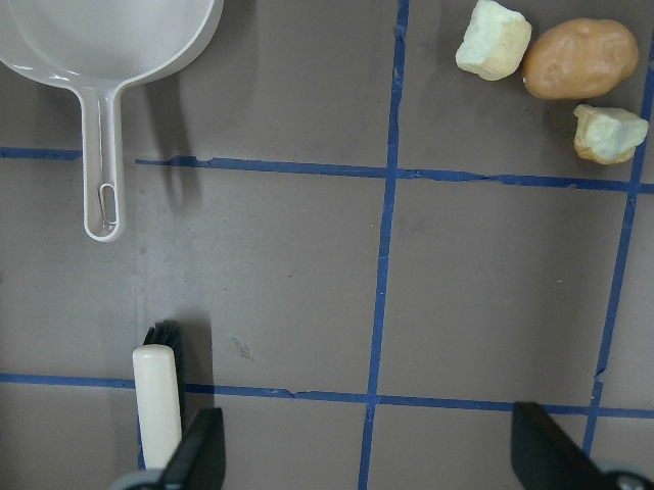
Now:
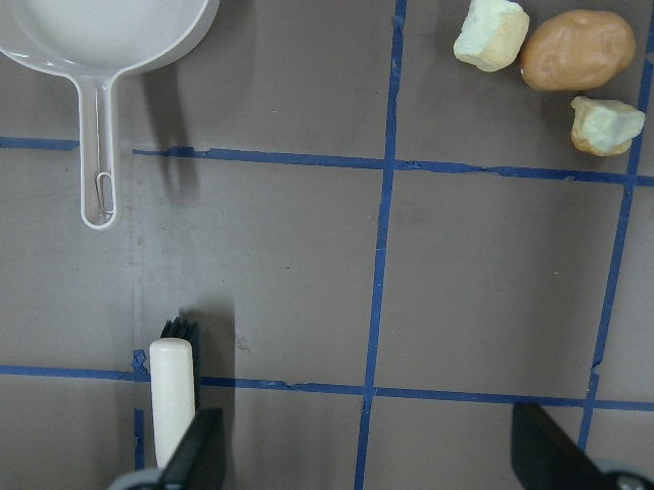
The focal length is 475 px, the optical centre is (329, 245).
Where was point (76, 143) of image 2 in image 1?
[79, 153]
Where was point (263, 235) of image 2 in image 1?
[265, 244]
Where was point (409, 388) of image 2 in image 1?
[412, 396]
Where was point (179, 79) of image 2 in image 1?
[181, 88]
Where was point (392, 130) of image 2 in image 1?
[395, 138]
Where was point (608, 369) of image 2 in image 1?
[612, 376]
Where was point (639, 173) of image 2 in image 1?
[642, 180]
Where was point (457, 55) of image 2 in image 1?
[459, 64]
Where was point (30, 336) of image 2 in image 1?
[33, 345]
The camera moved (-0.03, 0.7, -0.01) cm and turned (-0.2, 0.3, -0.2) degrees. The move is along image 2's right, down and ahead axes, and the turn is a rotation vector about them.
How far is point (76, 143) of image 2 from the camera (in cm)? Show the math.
Match in image 1: (79, 153)
Lens distortion: small
Corrected for the turn = (79, 153) rotated by (0.2, -0.3, 0.2) degrees = (76, 150)
Parallax in y = 150 - 143 = 7 px, too small to triangulate
Depth ≈ 46.3 cm
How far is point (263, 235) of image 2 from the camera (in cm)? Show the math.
Match in image 1: (265, 244)
Lens distortion: small
Corrected for the turn = (265, 244) rotated by (0.2, -0.3, 0.2) degrees = (262, 242)
Parallax in y = 242 - 235 = 7 px, too small to triangulate
Depth ≈ 47.7 cm
